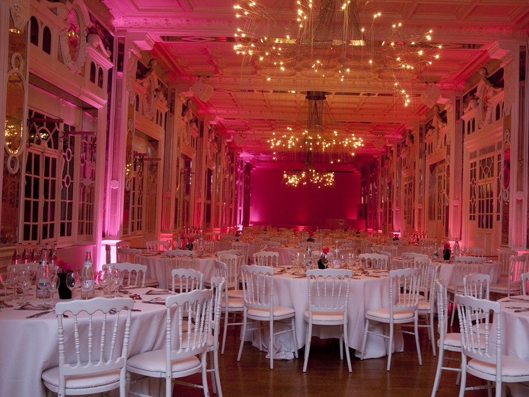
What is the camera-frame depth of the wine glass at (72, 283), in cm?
400.8
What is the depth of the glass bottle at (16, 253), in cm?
584.0
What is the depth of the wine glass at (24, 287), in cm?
396.5
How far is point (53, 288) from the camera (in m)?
3.92
